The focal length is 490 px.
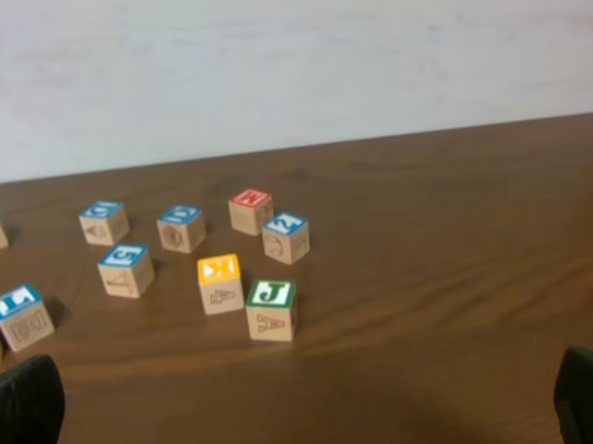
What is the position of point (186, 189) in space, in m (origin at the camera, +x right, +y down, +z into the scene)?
(-0.121, -0.036, 0.541)

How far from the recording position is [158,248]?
0.45 meters

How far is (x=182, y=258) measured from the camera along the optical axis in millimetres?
428

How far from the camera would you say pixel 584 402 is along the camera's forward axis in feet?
0.28

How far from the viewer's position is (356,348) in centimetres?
32.2

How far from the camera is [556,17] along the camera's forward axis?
1.960 feet

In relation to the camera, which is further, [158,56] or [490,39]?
[490,39]

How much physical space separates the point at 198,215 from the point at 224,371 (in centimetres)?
16.3

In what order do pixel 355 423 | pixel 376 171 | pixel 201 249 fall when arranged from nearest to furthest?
pixel 355 423 < pixel 201 249 < pixel 376 171

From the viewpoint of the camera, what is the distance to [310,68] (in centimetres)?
58.1

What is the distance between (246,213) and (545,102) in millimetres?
462

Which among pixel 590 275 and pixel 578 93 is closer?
pixel 590 275

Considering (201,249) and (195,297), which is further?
(201,249)

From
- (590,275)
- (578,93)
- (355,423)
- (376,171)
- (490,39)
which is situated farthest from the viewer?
(578,93)

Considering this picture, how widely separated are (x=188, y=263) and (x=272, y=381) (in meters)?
0.15

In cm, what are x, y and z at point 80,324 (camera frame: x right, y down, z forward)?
(-16.2, 7.7, 36.5)

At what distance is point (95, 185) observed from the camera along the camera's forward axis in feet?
1.87

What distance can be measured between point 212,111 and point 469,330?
398 mm

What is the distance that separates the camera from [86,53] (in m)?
0.53

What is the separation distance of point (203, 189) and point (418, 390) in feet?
1.09

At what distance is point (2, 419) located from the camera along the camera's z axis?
0.07 m

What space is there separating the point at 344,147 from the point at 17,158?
0.40 meters

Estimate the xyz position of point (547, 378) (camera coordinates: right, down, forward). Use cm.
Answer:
(15.0, 9.4, 28.9)
